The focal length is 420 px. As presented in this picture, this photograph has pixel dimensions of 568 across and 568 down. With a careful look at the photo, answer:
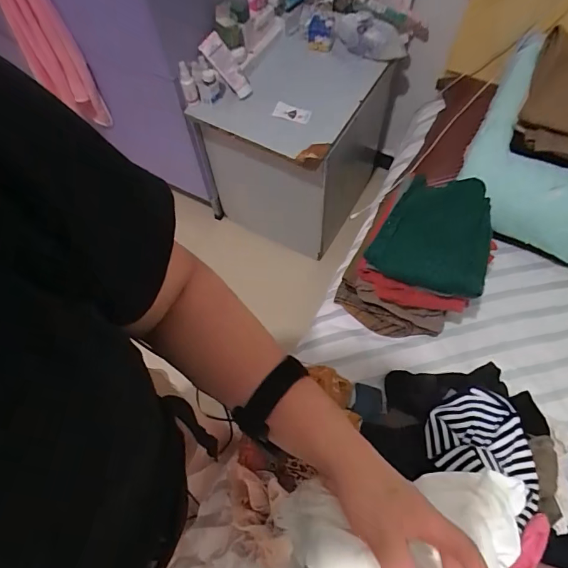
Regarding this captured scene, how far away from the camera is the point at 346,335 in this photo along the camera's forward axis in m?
0.911

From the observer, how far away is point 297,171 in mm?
1104

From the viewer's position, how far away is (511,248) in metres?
0.967

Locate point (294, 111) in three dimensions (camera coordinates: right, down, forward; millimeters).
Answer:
(27, -420, 1019)

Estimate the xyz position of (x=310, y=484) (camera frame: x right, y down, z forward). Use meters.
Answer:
(0.024, 0.178, 0.372)

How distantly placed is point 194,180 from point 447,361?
95.3cm

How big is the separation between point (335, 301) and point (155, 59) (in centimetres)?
68.8

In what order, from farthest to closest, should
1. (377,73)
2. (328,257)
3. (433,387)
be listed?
1. (328,257)
2. (377,73)
3. (433,387)

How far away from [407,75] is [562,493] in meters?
1.124

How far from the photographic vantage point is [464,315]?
91.9 centimetres

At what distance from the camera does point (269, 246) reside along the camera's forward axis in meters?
1.524

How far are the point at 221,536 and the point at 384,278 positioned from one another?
54.3 cm

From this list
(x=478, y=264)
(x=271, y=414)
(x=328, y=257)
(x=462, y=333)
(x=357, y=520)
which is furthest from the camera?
(x=328, y=257)

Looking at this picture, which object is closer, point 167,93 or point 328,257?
point 167,93

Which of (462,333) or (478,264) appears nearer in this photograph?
(478,264)

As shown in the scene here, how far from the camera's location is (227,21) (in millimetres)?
964

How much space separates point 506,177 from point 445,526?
0.768 metres

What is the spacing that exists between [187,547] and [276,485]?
0.690ft

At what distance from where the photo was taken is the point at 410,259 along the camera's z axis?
0.758 meters

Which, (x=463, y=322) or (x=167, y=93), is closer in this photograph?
(x=463, y=322)

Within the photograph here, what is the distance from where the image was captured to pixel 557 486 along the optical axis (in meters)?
0.713

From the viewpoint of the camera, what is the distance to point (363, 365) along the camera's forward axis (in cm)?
88.0

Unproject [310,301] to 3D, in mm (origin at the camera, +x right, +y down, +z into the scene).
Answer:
(99, 67, 1561)
